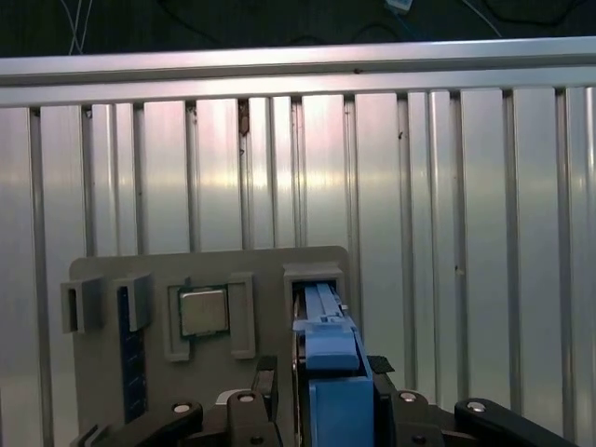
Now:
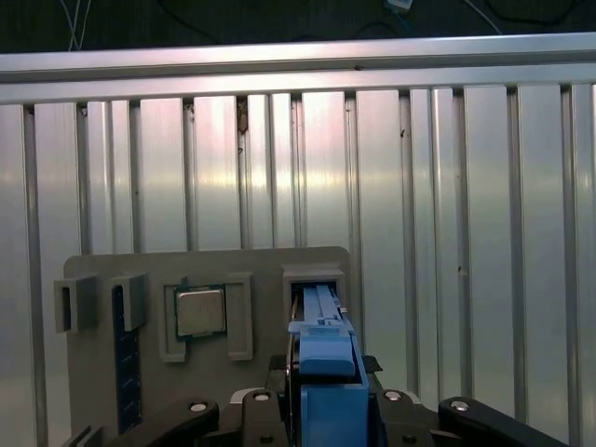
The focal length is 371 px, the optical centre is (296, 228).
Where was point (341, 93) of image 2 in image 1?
[340, 96]
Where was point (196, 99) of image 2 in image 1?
[199, 101]
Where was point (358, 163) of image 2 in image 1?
[357, 164]
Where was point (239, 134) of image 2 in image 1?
[241, 136]
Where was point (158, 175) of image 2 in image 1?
[161, 176]
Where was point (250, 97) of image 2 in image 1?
[252, 100]
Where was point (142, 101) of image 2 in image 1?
[146, 103]
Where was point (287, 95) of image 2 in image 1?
[287, 98]
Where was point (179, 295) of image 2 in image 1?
[182, 296]
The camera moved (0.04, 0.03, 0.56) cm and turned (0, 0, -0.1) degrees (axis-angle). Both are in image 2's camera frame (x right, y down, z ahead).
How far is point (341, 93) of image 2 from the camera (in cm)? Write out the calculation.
Match in image 1: (340, 96)
Lens distortion: small
Corrected for the turn = (340, 96) rotated by (0, 0, 0.1) degrees = (340, 96)
Shift in y = 96 − 93 = 3 px, too small to triangulate
Depth ≈ 27.0 cm
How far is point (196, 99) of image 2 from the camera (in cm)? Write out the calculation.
Match in image 1: (199, 101)
Lens distortion: small
Corrected for the turn = (199, 101) rotated by (0, 0, 0.1) degrees = (199, 101)
Shift in x = 199 − 196 = 3 px, too small to triangulate
Depth ≈ 27.1 cm
